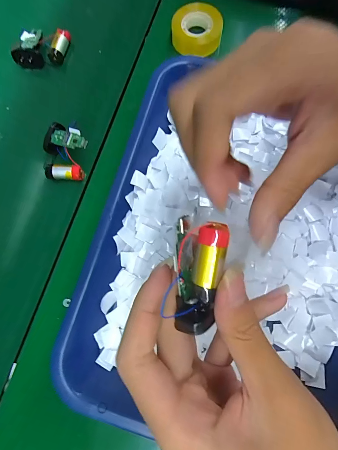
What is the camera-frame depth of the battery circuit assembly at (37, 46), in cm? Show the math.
Opposite edges: (10, 50), (69, 48)
Real span parallel to the image plane ≈ 6.9 cm
Apparent span = √((69 − 10)² + (50 − 48)²) = 59 px
Focal length ≈ 250 px
Depth = focal length × real span ÷ apparent span = 250 × 6.9 ÷ 59 = 29.2 cm
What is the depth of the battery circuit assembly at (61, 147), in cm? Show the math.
Opposite edges: (58, 123), (58, 180)
Real span parallel to the image plane ≈ 6.0 cm
Apparent span = 180 − 123 = 57 px
Depth = focal length × real span ÷ apparent span = 250 × 6.0 ÷ 57 = 26.3 cm
